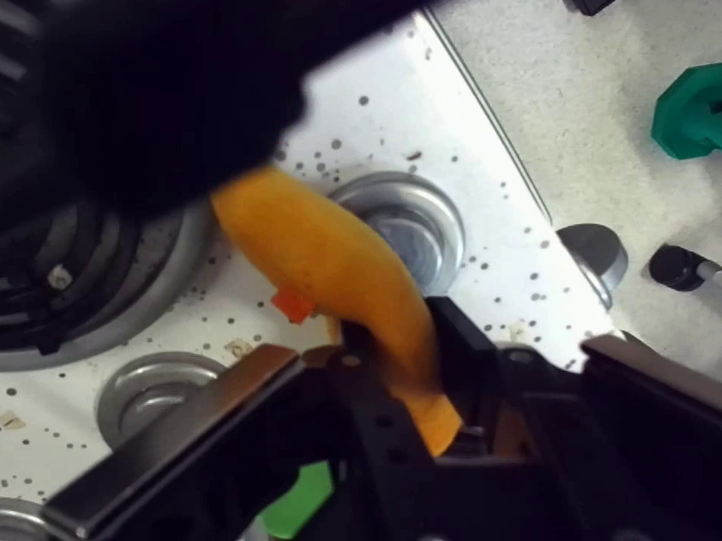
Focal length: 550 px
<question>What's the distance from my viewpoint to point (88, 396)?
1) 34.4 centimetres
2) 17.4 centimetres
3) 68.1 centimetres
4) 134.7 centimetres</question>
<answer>2</answer>
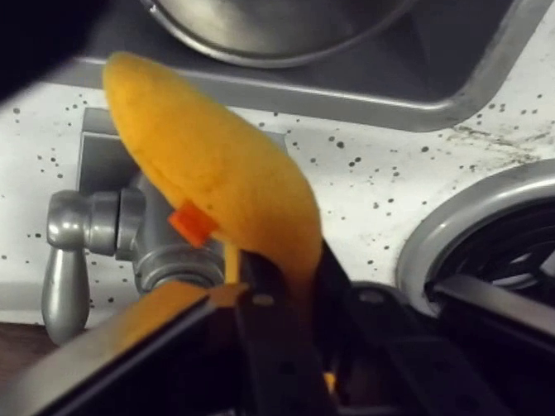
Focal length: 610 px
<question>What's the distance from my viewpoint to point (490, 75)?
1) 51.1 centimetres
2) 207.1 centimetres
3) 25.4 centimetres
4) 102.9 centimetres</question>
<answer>3</answer>
